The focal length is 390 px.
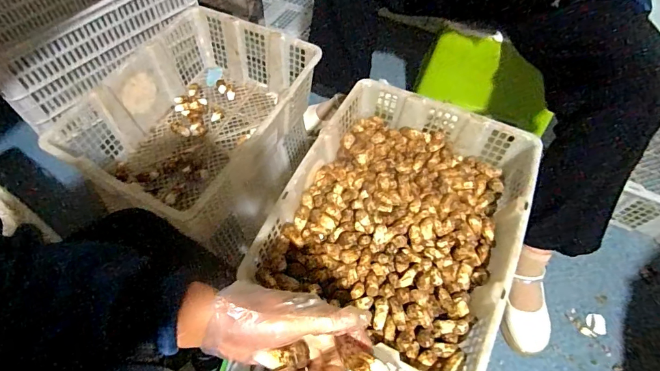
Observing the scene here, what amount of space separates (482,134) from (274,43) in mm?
477

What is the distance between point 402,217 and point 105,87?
62.2cm

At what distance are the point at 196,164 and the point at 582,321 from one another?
0.884 meters

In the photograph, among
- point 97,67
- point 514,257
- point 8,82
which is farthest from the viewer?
point 97,67

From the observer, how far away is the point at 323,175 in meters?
0.706

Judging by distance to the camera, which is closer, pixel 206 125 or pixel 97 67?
pixel 206 125

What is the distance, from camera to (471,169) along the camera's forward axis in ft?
2.485

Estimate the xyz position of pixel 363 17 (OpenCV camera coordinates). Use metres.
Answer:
(0.075, -0.383, 0.902)

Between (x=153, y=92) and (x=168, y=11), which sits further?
(x=168, y=11)

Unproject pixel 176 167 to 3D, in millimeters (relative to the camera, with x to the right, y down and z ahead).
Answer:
(-333, -39, 826)

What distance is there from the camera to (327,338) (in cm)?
35.5

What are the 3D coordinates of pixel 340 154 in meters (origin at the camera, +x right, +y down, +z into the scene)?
(0.018, -0.059, 0.746)

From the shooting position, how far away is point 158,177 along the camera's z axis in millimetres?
808

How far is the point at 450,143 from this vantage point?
0.767 meters

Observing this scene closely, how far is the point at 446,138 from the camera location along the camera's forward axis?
773mm

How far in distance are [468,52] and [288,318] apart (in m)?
0.854

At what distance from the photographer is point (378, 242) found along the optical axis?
61.4 centimetres

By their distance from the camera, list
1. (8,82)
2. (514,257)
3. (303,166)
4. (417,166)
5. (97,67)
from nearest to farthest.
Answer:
(514,257)
(303,166)
(417,166)
(8,82)
(97,67)

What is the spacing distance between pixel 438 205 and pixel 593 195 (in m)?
0.283

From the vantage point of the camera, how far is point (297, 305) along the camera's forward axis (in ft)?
1.045

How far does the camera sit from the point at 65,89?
96.4 cm

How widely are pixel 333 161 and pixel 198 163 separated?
0.998 feet

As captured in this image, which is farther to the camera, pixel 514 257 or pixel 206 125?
pixel 206 125
